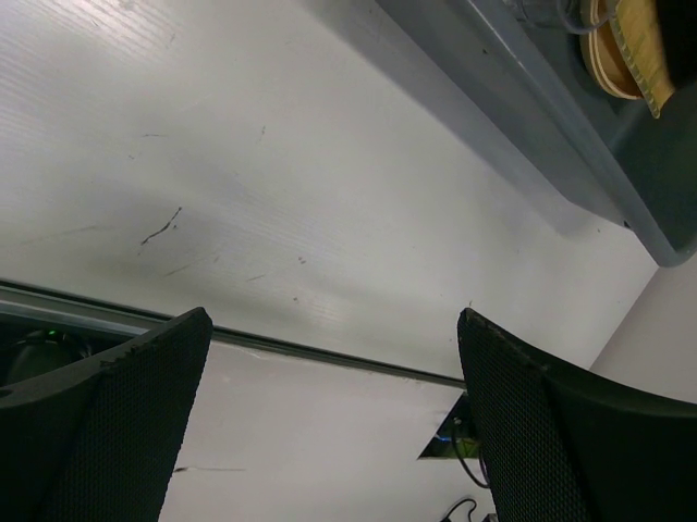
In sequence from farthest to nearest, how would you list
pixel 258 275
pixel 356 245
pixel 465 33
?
1. pixel 356 245
2. pixel 258 275
3. pixel 465 33

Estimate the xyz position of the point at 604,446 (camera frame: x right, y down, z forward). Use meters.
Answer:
(0.037, 0.026, 0.062)

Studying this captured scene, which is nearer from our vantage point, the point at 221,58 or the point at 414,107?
the point at 221,58

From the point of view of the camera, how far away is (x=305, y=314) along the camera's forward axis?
1.387 feet

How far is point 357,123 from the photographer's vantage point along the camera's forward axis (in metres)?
0.36

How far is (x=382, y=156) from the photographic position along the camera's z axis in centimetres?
38.9

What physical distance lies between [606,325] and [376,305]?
1.820 ft

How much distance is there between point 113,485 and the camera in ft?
0.29

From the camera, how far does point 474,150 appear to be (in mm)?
441

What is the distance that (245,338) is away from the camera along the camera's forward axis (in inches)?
15.77

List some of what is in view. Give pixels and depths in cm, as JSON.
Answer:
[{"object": "bin wall", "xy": [523, 98], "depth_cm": 27.4}]

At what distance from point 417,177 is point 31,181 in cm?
31.0

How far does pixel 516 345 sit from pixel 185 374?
3.62 inches

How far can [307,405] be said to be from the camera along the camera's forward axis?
0.47 m

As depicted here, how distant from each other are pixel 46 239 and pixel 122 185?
0.06 metres

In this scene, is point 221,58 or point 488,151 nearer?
point 221,58

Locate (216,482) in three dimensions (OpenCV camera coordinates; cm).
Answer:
(-14.2, 23.4, 45.6)

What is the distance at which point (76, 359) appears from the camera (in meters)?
0.30
